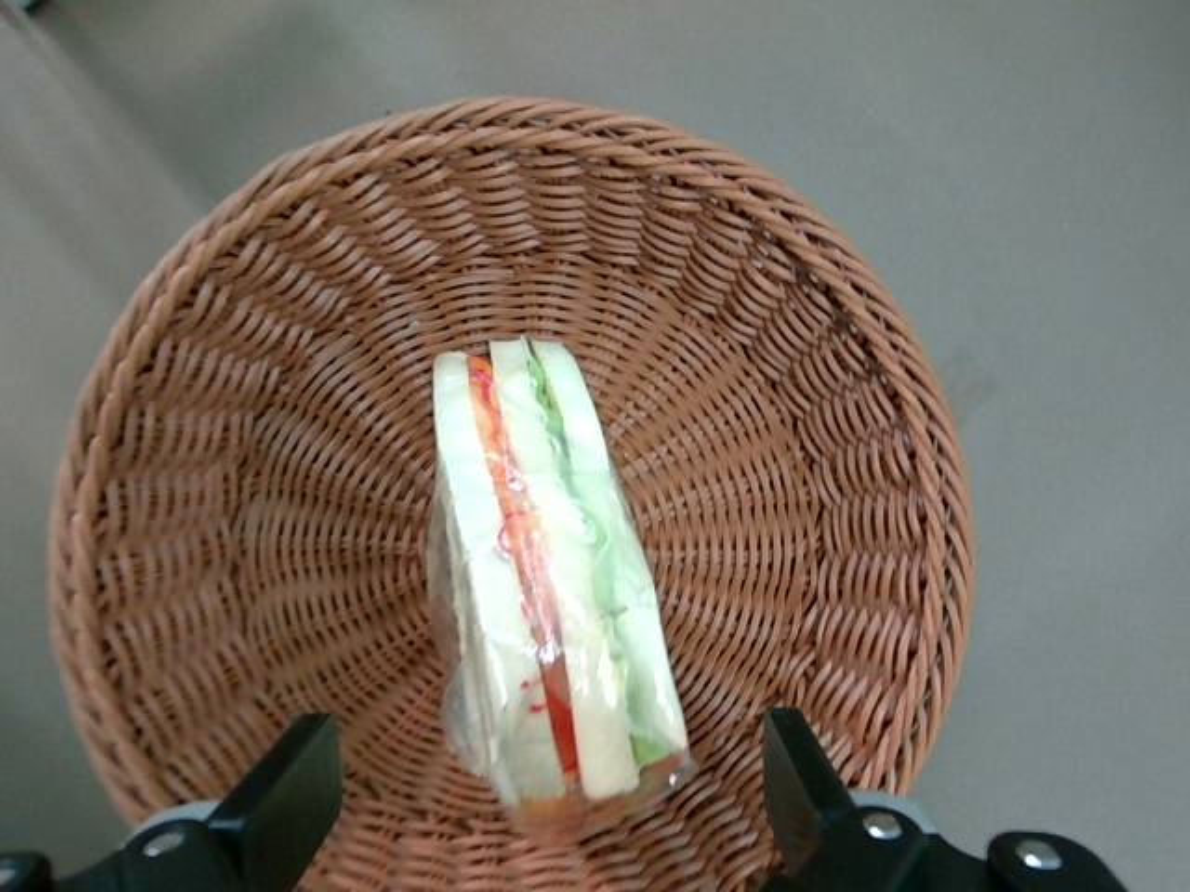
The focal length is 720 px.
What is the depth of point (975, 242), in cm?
29.4
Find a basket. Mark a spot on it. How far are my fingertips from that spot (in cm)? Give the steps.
Where the fingertips would meet: pixel (547, 687), depth ~ 16.3 cm
Basket: pixel (237, 537), depth ~ 26.8 cm
Forward = object depth - fingertip depth = 26.8 - 16.3 = 10.5 cm
Right of the fingertips ~ -12.4 cm
Down from the fingertips ~ -2.2 cm
Straight-line distance = sqrt(forward**2 + right**2 + down**2) = sqrt(10.5**2 + (-12.4)**2 + (-2.2)**2) = 16.4 cm
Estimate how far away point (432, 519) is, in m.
0.245
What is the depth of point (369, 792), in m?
0.269
